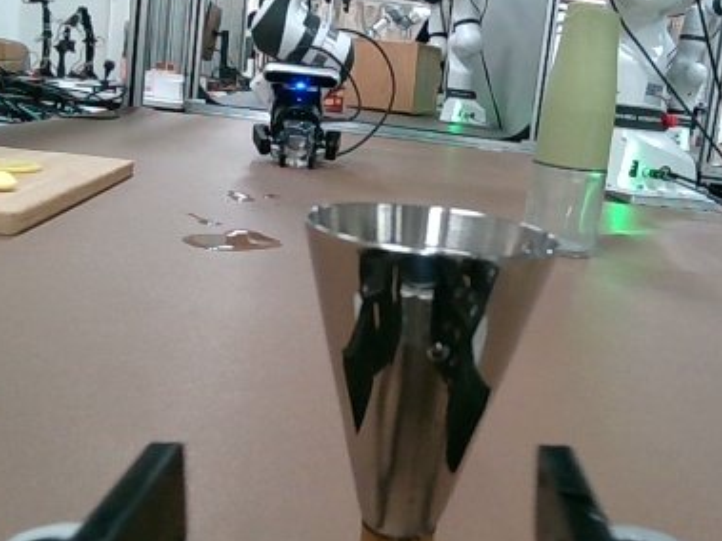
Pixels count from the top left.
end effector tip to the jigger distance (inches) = 2.8
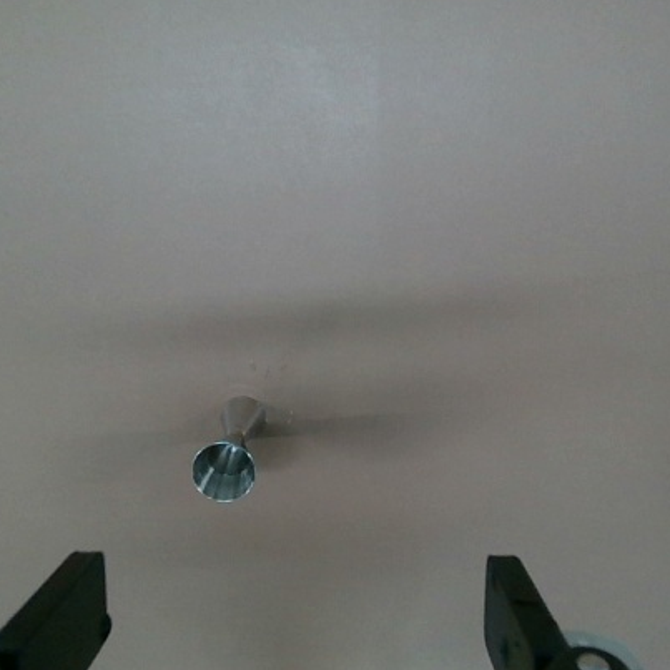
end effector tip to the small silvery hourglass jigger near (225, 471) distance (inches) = 13.4
